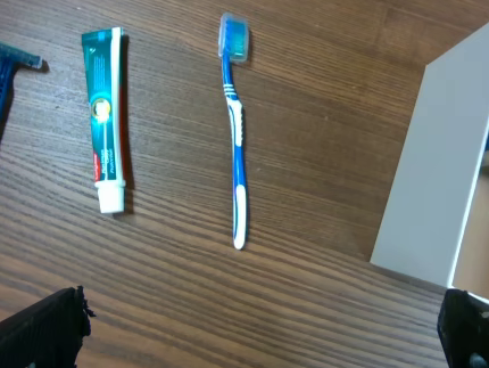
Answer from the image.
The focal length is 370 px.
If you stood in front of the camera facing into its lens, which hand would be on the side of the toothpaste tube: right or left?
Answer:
Right
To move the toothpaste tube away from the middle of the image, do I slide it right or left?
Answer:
Left
